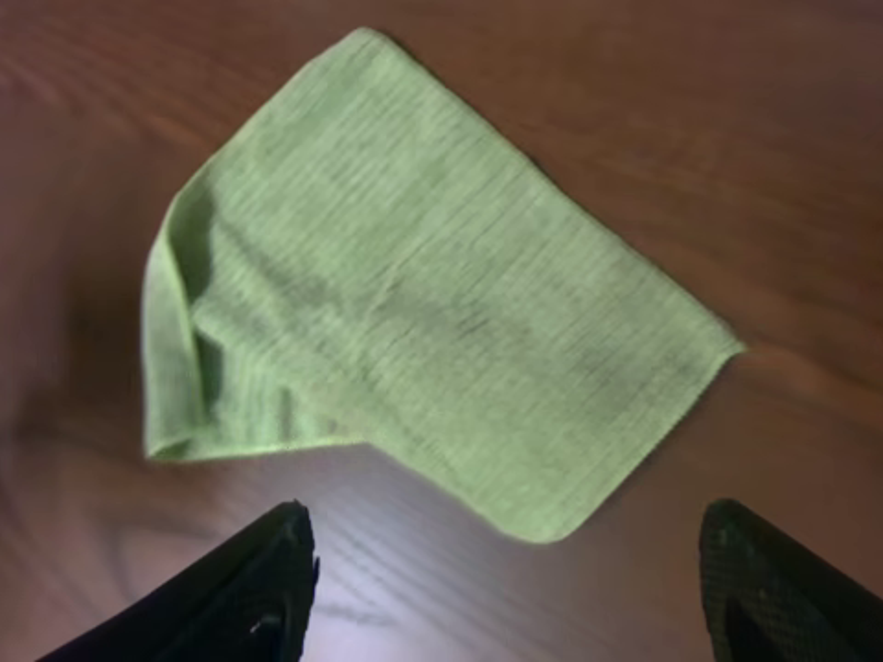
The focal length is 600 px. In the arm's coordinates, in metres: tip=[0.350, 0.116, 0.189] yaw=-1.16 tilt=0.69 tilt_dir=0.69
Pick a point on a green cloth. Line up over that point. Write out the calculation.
Green cloth: at (400, 306)
Where the gripper would land: (590, 494)
Offset right in the picture ~ -0.098 m
Offset up in the picture ~ 0.094 m
Picture right, in the arm's axes = (cos(yaw), sin(yaw)) = (cos(-1.16), sin(-1.16)) = (0.399, -0.917)
Picture up, in the arm's axes = (-sin(yaw), cos(yaw)) = (0.917, 0.399)
Move = offset right * picture right + offset up * picture up = -0.098 * (0.399, -0.917) + 0.094 * (0.917, 0.399) = (0.047, 0.127) m
Goal = tip + move = (0.350, 0.116) + (0.047, 0.127) = (0.397, 0.243) m
Length of the move = sqrt(0.047**2 + 0.127**2) = 0.135 m
Lined up before the move (within 0.02 m)? 0.135 >= 0.02, so no
